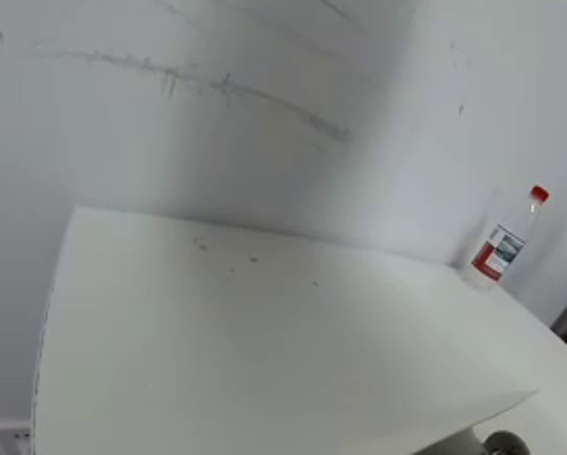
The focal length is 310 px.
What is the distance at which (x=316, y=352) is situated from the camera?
22.7 centimetres

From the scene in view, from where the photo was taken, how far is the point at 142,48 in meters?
0.269

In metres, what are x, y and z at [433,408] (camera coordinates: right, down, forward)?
(0.116, 0.142, 0.201)

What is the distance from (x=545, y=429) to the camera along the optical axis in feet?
0.673

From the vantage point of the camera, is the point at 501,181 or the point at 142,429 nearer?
the point at 142,429

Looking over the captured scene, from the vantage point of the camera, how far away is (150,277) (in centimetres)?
24.5

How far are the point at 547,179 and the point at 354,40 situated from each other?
24.75 inches

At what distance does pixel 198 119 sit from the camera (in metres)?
0.316

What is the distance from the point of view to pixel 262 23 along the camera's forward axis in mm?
295

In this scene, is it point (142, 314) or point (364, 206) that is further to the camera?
point (364, 206)

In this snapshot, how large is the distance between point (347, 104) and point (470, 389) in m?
0.343

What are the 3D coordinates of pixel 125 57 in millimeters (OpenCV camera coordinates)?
(-140, -151, 267)

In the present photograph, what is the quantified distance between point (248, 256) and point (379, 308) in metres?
0.150

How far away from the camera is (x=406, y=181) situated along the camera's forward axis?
17.84 inches

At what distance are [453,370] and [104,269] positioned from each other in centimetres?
32.5

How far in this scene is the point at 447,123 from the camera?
16.89 inches

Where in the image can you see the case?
(501,453)

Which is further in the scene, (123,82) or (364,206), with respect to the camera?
(364,206)
